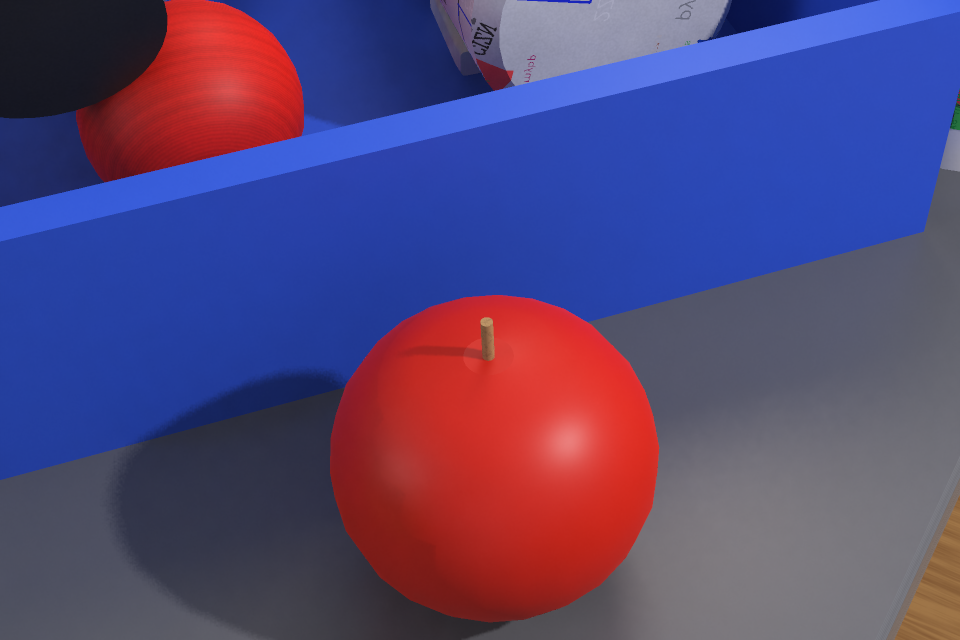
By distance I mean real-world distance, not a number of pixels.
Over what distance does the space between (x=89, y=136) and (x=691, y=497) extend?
183 millimetres

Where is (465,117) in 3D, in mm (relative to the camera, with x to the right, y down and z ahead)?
(-3, -46, 333)

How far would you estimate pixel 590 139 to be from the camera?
344 millimetres

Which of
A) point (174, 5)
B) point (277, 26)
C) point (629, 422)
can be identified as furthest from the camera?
point (277, 26)

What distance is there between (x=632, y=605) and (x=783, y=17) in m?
0.195

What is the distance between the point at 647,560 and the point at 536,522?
0.061 meters

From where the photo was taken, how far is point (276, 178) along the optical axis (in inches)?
12.69

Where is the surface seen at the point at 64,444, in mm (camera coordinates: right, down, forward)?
(-103, 31, 360)

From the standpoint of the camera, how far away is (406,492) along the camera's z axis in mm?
288

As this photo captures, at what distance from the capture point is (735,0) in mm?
464

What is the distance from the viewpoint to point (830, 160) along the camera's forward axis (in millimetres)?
375

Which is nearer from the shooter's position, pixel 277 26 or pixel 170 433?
pixel 170 433

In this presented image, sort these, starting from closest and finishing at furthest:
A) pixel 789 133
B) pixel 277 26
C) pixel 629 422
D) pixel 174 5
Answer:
1. pixel 629 422
2. pixel 789 133
3. pixel 174 5
4. pixel 277 26

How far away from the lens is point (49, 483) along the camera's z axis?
36.0 cm

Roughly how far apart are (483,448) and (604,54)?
0.528ft

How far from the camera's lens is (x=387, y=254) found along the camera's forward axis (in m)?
0.349

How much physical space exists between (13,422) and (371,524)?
0.345 feet

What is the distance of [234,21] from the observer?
388 millimetres

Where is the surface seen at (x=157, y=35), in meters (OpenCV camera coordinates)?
(-0.080, -0.071, 0.362)

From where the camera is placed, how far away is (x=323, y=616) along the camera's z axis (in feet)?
1.086

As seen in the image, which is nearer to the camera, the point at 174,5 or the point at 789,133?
the point at 789,133

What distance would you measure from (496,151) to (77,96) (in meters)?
0.113
